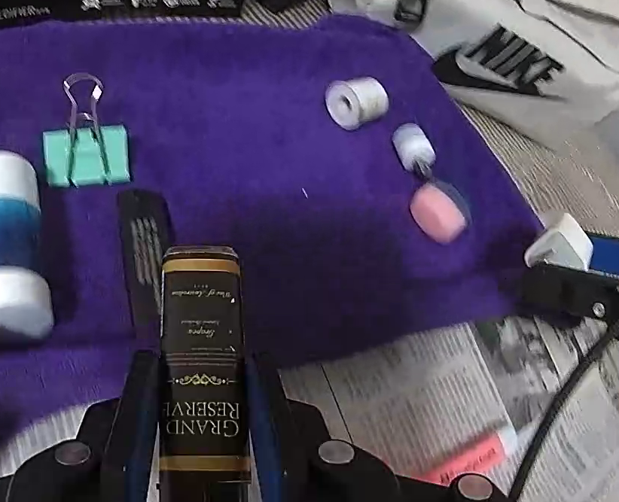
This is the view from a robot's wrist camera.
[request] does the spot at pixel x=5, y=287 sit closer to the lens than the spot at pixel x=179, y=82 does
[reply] yes
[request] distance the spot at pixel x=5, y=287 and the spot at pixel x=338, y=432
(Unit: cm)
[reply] About 15 centimeters, straight-line.
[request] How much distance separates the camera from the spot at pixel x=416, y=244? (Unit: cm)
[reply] About 26 centimeters.
